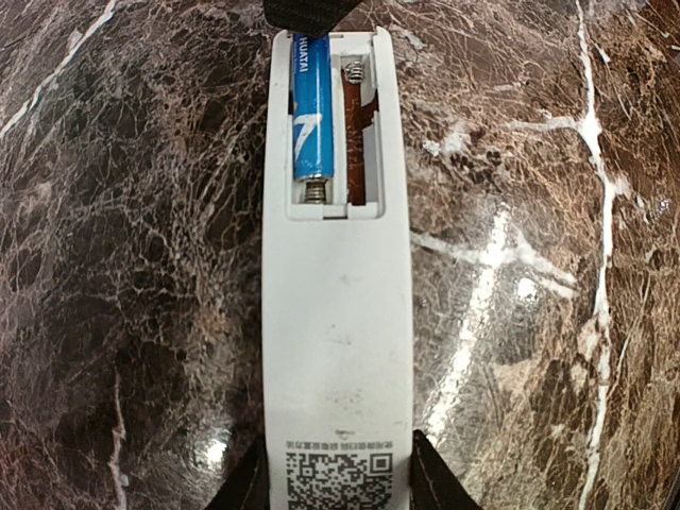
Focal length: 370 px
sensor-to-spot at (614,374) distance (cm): 10
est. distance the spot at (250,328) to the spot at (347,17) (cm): 12
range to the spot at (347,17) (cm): 12
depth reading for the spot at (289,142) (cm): 9
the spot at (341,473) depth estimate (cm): 8
